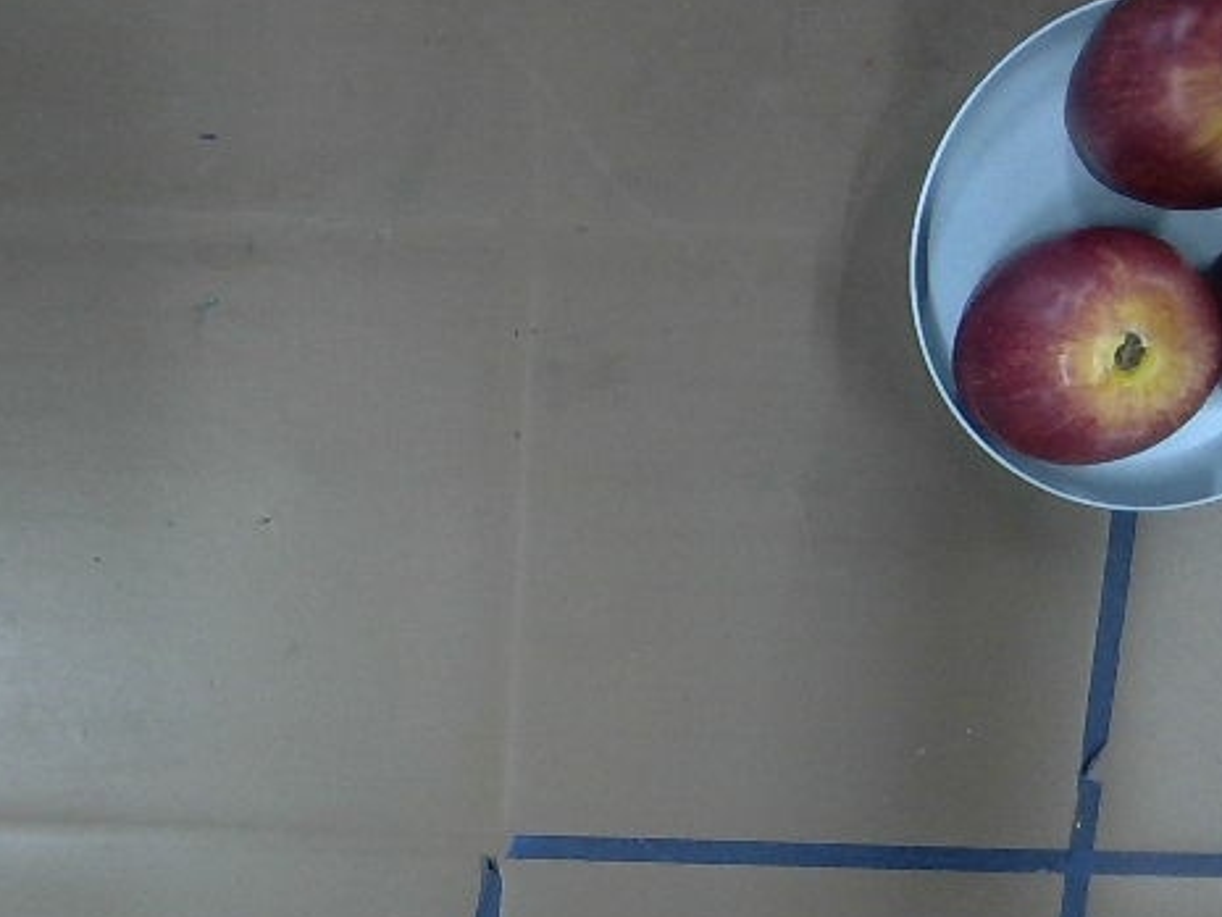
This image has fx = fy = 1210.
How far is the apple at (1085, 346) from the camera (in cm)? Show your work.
Real span ≈ 7.6 cm
Opposite edges: (1061, 236), (1111, 459)
Span in the image = √((1111 − 1061)² + (459 − 236)²) = 229 px
Depth = focal length × real span / span in the image = 1210 × 7.6 / 229 = 40.2 cm
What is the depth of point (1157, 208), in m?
0.440
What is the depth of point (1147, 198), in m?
0.412
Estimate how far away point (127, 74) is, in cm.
43.9
